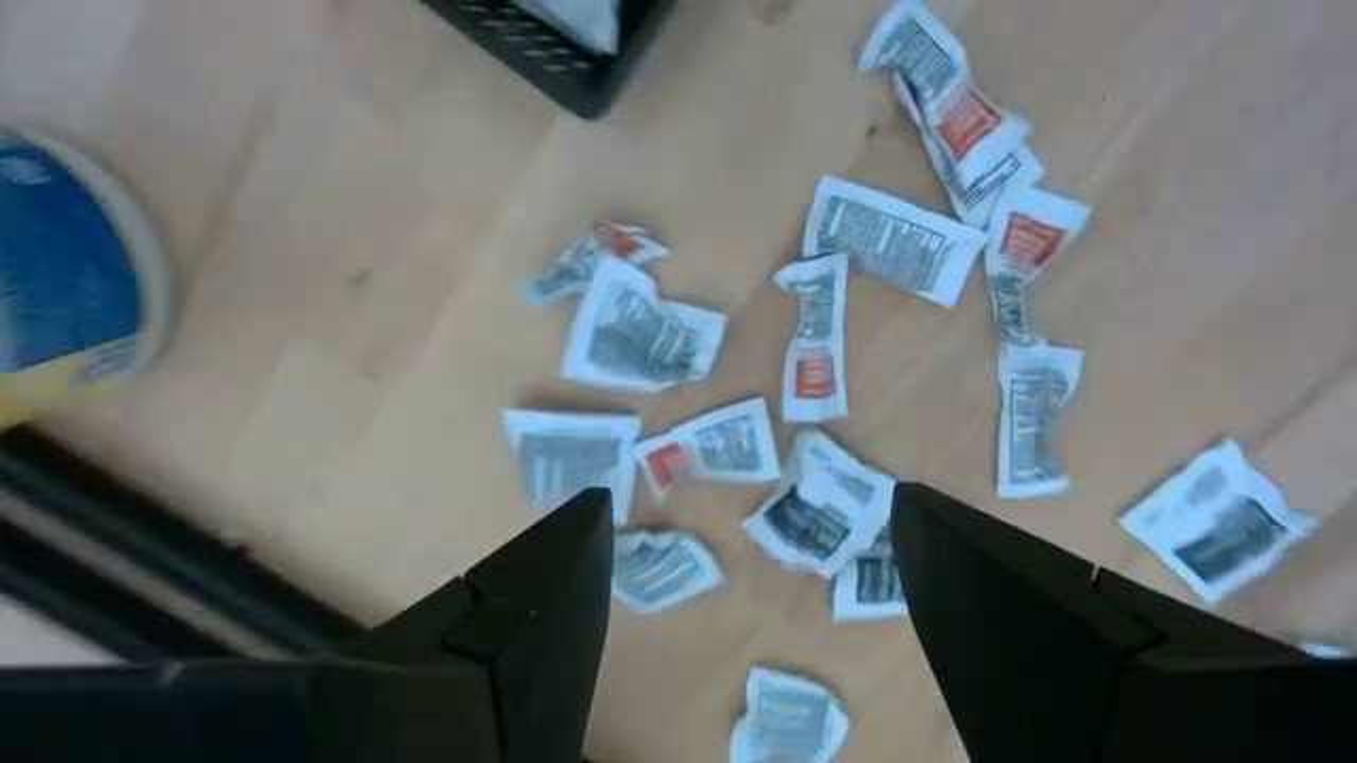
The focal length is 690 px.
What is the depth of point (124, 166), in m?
0.258
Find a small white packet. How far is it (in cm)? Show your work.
Location: (1218, 522)
Edges: (1173, 569), (1262, 475)
Apparent span = √((1262 - 1173)² + (569 - 475)²) = 129 px
Physical span ≈ 4.8 cm
Depth = focal length × physical span / apparent span = 690 × 4.8 / 129 = 25.7 cm
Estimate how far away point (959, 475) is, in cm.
27.1
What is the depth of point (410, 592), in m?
0.320
